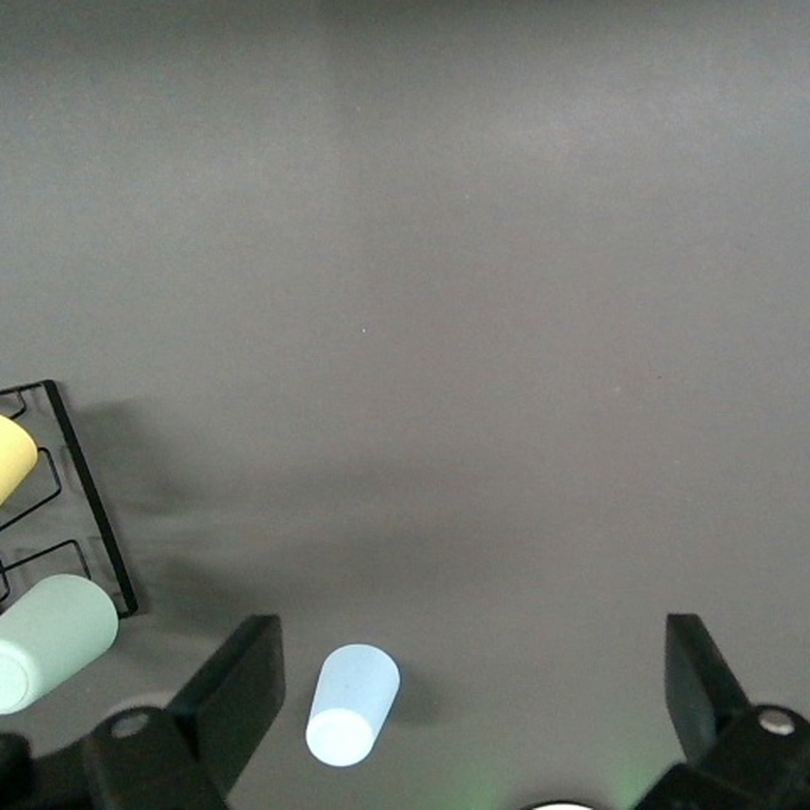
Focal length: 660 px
the blue cup, width
Options: 0.11 metres | 0.04 metres | 0.16 metres | 0.07 metres
0.07 metres
